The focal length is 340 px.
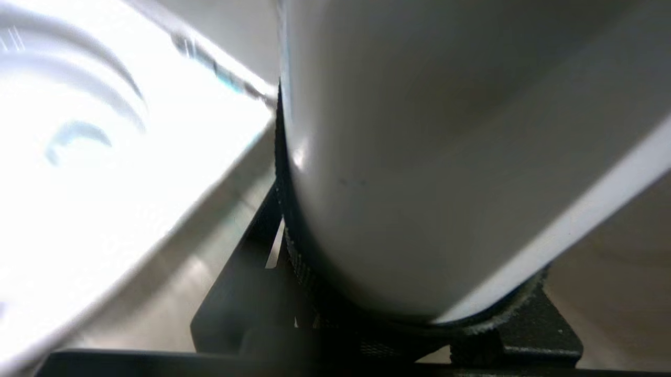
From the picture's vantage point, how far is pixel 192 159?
1.200 ft

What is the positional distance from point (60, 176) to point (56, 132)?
1.91 inches

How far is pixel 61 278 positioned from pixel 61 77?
0.651ft

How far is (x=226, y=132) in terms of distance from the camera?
1.276 feet

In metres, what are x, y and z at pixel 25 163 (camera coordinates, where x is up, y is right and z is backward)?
(0.025, -0.304, -0.326)

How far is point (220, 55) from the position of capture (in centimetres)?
35.5

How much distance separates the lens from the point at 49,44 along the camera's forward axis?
320 mm

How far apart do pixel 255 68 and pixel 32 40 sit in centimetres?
19.9

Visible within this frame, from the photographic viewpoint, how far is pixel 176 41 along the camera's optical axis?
362 millimetres

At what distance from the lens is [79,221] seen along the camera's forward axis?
31.0 centimetres

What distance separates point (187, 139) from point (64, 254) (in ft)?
0.51

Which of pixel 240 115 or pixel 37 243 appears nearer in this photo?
pixel 37 243

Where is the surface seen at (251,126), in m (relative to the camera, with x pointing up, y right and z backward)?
(0.074, -0.103, -0.403)

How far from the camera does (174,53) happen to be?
37.8 cm

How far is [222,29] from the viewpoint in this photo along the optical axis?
12.82 inches

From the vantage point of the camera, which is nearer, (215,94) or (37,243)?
(37,243)

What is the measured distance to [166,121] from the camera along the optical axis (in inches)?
14.41

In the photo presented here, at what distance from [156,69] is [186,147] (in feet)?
0.31

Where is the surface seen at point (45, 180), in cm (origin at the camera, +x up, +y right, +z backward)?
(0.7, -28.3, -32.4)

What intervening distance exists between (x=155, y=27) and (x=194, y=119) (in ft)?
0.34
